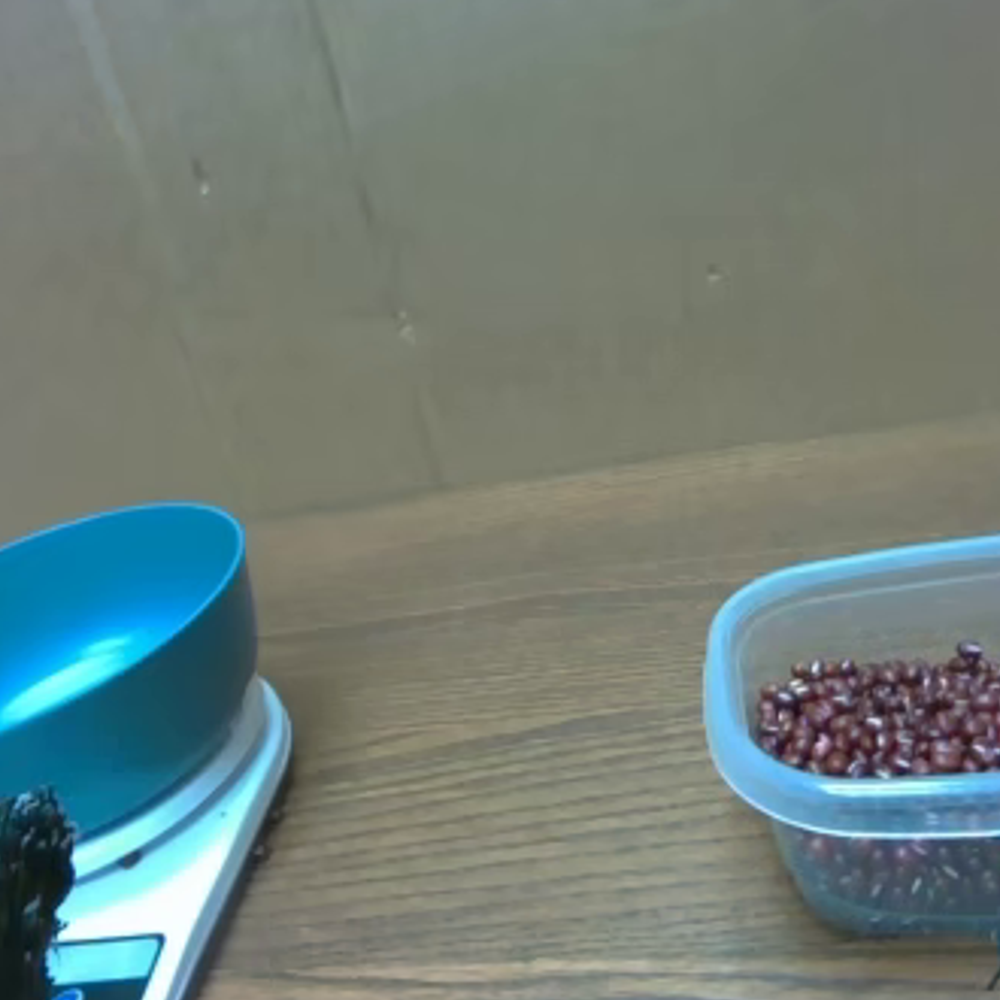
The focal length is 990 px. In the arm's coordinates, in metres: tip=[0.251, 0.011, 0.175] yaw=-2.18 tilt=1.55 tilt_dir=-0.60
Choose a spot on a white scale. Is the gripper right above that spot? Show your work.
White scale: pixel (168, 904)
Going straight down, the gripper lands: below the picture
Gap right in the picture ≈ -0.169 m
Gap up in the picture ≈ 0.167 m
Picture right, in the arm's axes = (cos(yaw), sin(yaw)) = (cos(-2.18), sin(-2.18)) = (-0.572, -0.820)
Picture up, in the arm's axes = (-sin(yaw), cos(yaw)) = (0.820, -0.572)
Move = gap right × picture right + gap up × picture up = -0.169 × (-0.572, -0.820) + 0.167 × (0.820, -0.572) = (0.234, 0.043) m
New position = tip + move = (0.251, 0.011) + (0.234, 0.043) = (0.485, 0.054) m
Distance to move = √(0.234² + 0.043²) = 0.238 m
Lined up (within 0.02 m)? 0.238 ≥ 0.02, so no
